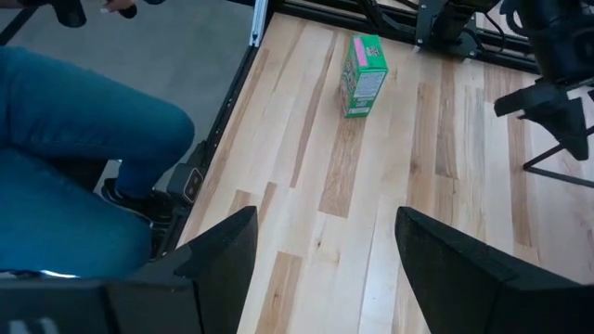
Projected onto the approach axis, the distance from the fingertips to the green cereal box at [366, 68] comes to 36.5 centimeters.
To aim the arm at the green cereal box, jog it 8.4 centimeters right and 4.0 centimeters up.
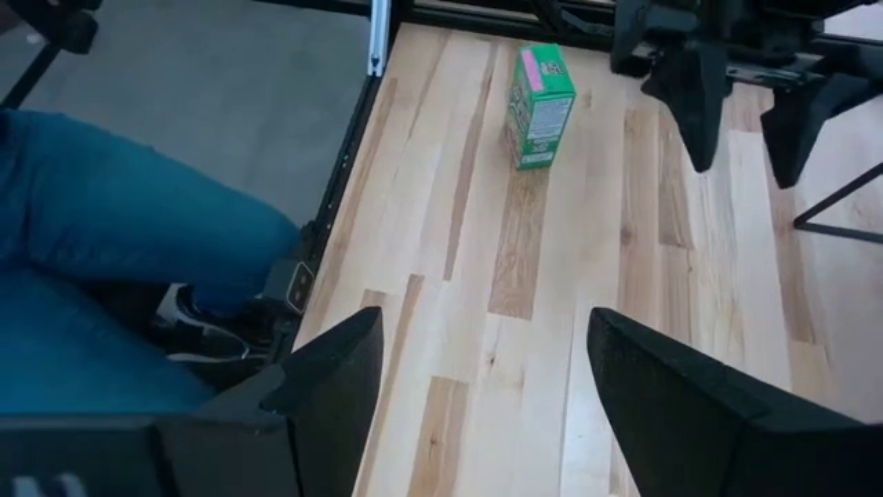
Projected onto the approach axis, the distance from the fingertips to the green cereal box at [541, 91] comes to 36.7 centimeters.
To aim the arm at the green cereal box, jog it 8.1 centimeters right and 4.9 centimeters up.
